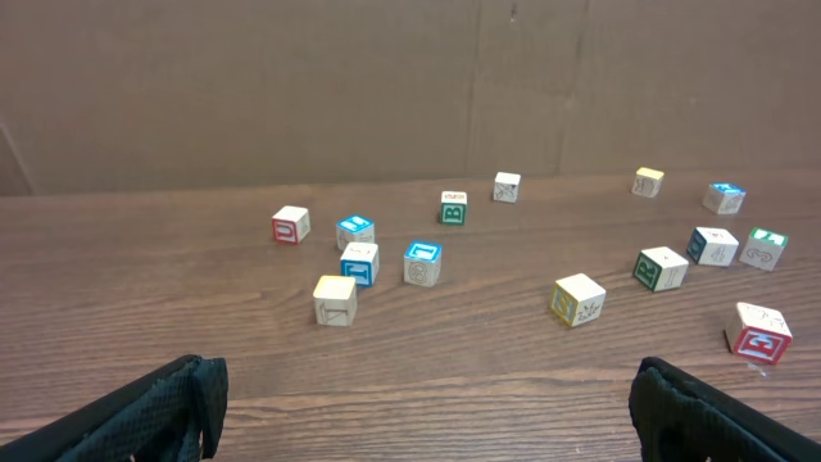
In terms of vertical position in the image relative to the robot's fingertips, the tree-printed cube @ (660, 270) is further up.
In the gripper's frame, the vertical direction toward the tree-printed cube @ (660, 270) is down.
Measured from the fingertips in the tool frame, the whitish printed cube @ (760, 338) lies 0.266 meters right, 0.139 meters down and 0.177 meters forward.
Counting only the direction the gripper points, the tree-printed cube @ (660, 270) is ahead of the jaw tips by 0.260 meters.
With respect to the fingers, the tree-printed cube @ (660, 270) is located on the right.
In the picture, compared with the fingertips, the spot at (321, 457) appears lower.
